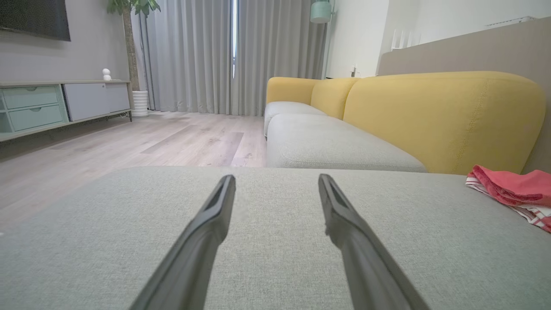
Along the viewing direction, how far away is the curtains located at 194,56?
341.1cm
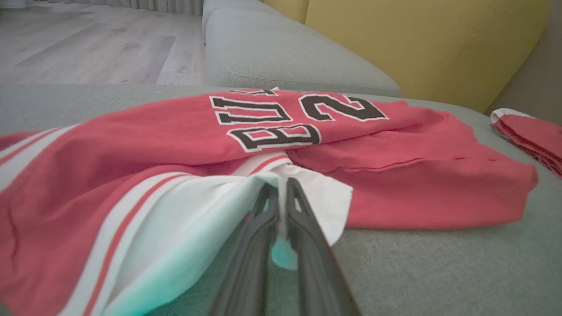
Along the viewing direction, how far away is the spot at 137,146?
10.9cm
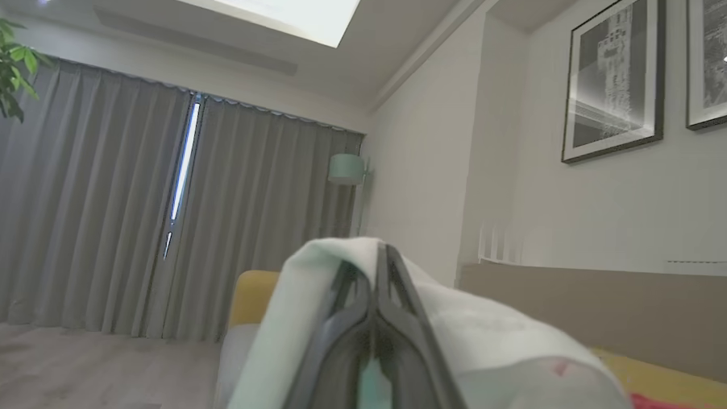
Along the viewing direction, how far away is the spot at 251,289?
251.2cm
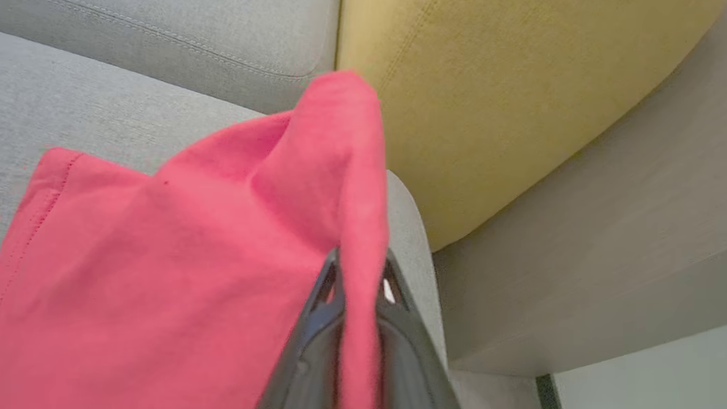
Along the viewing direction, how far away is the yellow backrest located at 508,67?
37.6cm
